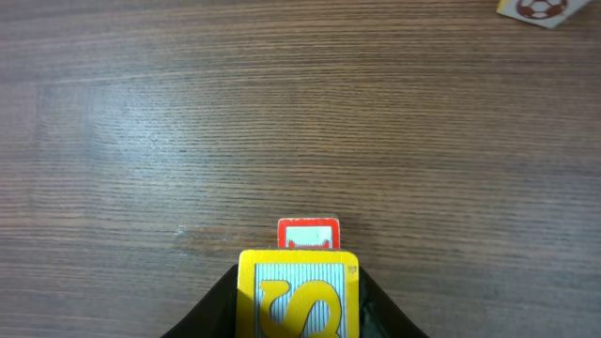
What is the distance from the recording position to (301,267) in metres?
0.076

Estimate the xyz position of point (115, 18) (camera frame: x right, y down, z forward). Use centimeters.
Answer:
(-12.2, -10.1, 20.3)

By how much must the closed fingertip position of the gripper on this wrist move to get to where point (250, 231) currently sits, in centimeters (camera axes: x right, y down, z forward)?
(-2.8, 0.3, 8.6)

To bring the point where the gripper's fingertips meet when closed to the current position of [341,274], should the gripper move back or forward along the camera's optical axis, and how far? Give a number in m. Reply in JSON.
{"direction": "back", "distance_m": 0.019}

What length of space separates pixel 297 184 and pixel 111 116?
0.129m

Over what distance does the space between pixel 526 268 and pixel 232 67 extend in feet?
0.670

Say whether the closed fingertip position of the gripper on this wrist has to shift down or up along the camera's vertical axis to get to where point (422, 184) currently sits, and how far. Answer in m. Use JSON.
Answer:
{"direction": "up", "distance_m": 0.026}

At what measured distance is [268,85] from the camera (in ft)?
0.614

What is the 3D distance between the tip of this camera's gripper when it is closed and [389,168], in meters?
0.102

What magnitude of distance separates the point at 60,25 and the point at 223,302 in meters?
0.239

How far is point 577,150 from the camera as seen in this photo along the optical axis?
0.165 meters

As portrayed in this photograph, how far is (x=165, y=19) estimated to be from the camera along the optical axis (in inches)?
7.83

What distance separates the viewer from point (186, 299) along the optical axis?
181 millimetres

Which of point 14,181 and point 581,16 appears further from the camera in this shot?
point 14,181

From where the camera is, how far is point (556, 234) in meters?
0.163

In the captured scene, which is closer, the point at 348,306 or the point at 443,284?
the point at 348,306

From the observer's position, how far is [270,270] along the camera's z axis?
7.6 cm

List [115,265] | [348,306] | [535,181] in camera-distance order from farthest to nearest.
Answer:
[115,265] > [535,181] > [348,306]

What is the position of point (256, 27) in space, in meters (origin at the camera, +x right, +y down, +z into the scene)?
(-0.026, -0.089, 0.191)

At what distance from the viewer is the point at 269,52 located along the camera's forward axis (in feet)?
0.620

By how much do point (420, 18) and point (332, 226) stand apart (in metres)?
0.135

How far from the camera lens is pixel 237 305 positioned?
0.247 ft

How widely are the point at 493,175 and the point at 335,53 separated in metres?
0.114

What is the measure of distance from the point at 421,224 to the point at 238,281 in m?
0.126

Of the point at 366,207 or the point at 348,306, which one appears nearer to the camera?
the point at 348,306

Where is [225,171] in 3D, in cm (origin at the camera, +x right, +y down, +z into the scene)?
(-4.4, 0.2, 18.5)

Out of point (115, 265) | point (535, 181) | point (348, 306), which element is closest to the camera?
point (348, 306)
